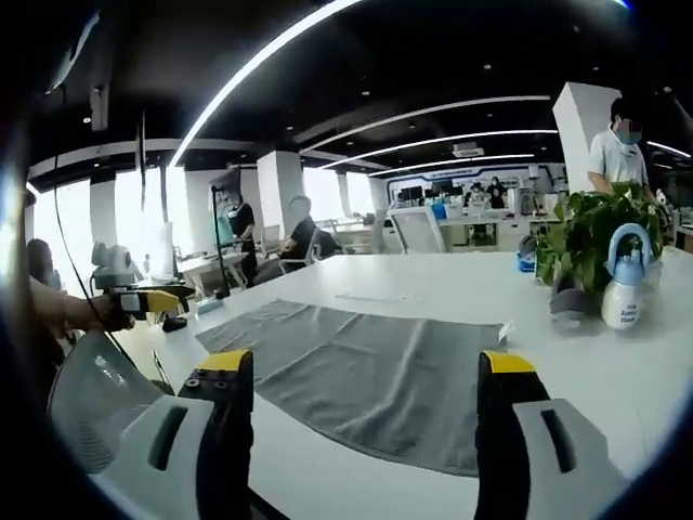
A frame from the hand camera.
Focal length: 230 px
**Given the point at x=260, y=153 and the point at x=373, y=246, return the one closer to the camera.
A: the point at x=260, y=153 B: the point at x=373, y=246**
B: the point at x=373, y=246

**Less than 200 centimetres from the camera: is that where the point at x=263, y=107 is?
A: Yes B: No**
B: No

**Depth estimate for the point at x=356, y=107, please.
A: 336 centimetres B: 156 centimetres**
A: 336 centimetres

